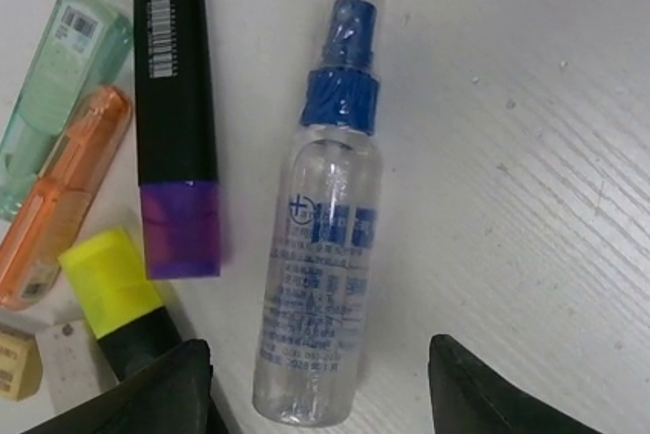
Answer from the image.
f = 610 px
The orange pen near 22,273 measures 1.9 cm across.
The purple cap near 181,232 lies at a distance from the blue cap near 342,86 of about 7.0 cm.
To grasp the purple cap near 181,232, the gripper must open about 2.4 cm.
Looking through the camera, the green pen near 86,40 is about 20.1 cm away.
